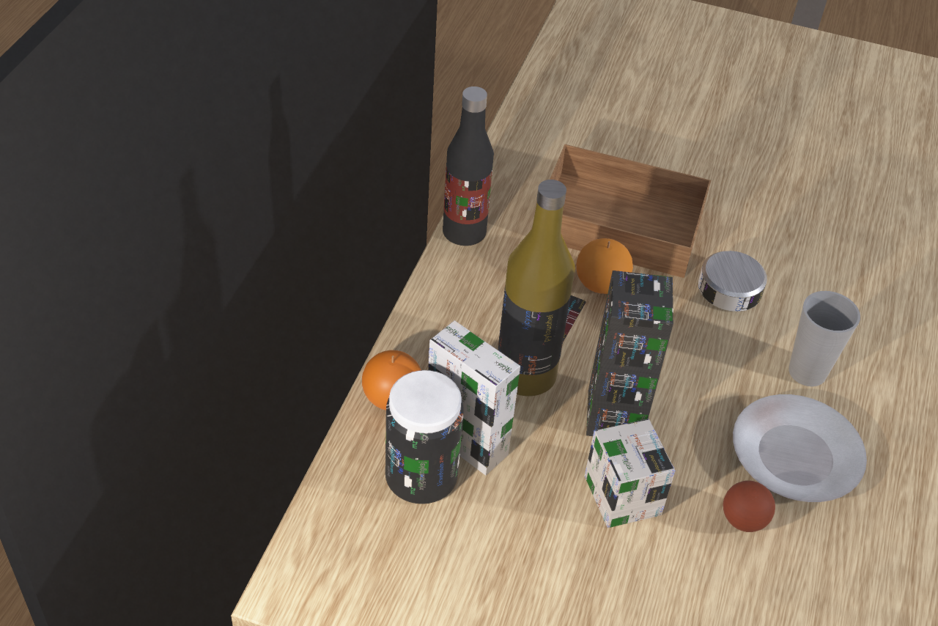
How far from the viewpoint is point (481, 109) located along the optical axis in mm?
1534

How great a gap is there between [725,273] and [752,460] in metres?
0.28

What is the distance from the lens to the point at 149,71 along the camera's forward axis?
131.2 cm

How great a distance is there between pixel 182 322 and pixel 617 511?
0.60 m

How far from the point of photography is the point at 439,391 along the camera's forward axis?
1.32 m

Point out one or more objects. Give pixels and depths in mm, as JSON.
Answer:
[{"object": "plate", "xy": [799, 448], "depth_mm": 1477}, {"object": "ball", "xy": [749, 506], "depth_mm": 1360}]

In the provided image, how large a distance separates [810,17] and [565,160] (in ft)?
5.86

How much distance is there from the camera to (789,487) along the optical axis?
1431mm

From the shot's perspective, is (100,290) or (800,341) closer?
(100,290)

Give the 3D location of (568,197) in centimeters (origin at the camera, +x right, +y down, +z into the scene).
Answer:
(13.9, -16.2, 175.5)

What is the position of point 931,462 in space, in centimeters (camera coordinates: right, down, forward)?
(54.7, 17.7, 147.9)

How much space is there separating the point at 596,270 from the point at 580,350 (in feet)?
0.35

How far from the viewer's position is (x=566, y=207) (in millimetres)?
1741

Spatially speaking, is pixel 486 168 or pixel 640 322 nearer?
pixel 640 322

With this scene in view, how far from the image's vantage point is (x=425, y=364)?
1536mm

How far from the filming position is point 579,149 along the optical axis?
5.740 ft

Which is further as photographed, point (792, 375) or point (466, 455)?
point (792, 375)

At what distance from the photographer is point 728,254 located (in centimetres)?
164.9
